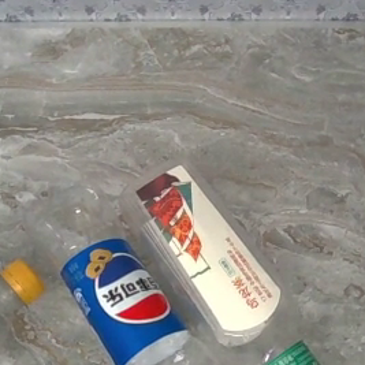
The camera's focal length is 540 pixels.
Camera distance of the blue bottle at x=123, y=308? 324mm
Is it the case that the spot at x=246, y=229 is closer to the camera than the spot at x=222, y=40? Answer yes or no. Yes
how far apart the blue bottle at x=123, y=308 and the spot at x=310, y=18 367mm
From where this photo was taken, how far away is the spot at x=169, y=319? 329mm
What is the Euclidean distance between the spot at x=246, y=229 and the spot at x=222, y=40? 199mm
